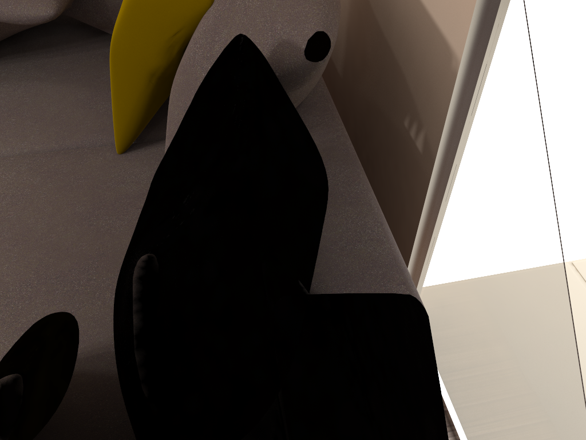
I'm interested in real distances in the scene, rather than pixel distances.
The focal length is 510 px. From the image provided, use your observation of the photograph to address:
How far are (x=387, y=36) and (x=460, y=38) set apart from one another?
1.41 feet

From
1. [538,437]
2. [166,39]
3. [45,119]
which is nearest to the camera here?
[538,437]

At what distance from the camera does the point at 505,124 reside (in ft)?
3.21

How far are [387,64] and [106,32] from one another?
1088mm

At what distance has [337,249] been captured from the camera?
93 centimetres

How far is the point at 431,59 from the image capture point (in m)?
1.16

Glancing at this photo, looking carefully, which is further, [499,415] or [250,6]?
[499,415]

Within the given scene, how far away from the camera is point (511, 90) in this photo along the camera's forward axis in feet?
3.08

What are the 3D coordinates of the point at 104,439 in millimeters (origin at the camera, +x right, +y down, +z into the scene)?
(-337, 391, 906)

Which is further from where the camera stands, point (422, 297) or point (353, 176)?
point (422, 297)

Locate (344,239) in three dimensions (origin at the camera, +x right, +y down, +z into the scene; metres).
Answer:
(0.10, 0.04, 0.95)

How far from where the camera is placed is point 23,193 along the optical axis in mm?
1312

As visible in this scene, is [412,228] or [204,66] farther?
[412,228]

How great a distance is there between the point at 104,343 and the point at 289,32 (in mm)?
704

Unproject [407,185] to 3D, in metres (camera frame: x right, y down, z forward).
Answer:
(0.32, -0.10, 1.43)

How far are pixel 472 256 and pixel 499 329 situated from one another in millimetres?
175

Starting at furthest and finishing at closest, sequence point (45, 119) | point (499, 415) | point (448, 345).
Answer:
point (45, 119)
point (448, 345)
point (499, 415)

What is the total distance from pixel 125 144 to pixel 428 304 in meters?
0.99

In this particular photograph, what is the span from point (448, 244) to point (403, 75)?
46 centimetres

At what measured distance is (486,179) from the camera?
108 centimetres

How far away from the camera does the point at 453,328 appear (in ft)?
4.47

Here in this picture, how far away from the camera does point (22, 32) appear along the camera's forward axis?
1.87 metres

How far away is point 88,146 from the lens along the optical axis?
4.93 feet
